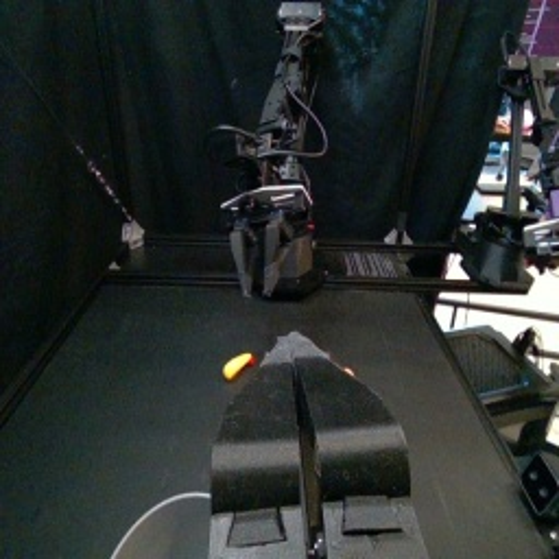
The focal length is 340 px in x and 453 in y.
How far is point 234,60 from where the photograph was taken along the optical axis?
0.908 meters

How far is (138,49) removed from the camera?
35.73 inches

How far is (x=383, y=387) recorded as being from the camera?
1.923ft

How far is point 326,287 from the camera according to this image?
819 mm

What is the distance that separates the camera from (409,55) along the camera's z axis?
87.0cm

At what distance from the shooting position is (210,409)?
0.552 m

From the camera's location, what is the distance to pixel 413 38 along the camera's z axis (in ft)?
2.810

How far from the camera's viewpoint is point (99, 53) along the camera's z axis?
871mm
